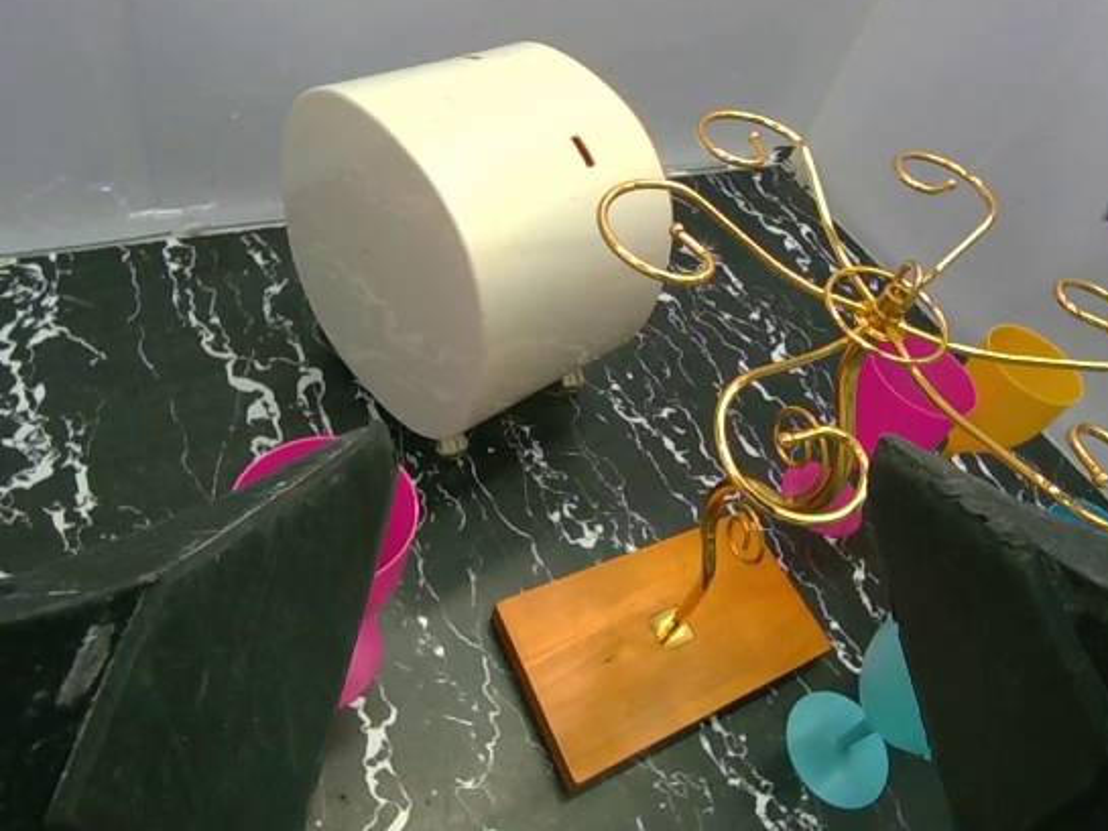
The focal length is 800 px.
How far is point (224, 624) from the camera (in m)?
0.091
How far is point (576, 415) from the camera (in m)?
0.665
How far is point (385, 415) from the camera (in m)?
0.610
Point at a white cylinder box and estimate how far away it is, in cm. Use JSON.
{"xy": [444, 181], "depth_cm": 43.3}
